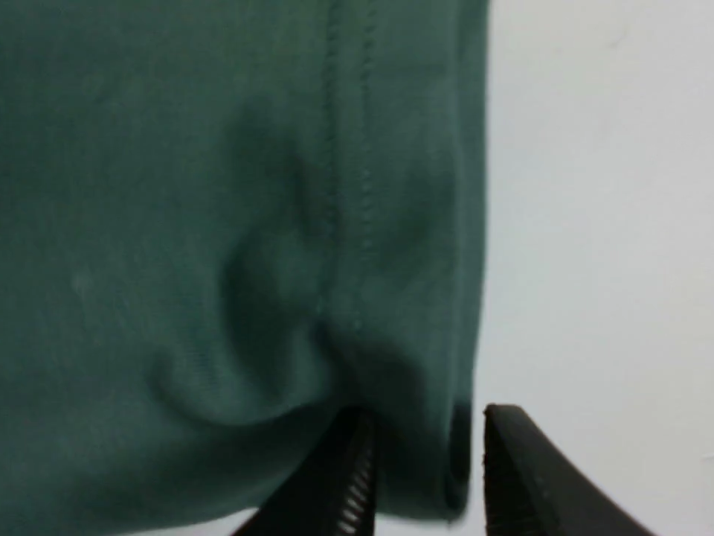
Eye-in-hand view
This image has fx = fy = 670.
Between pixel (646, 189) and pixel (550, 513), the one closer to the camera is pixel (550, 513).
Between pixel (679, 150) and pixel (361, 445), the greater distance from the camera belongs to pixel (679, 150).
As far as I can tell, pixel (365, 461) is ten centimetres from the camera.
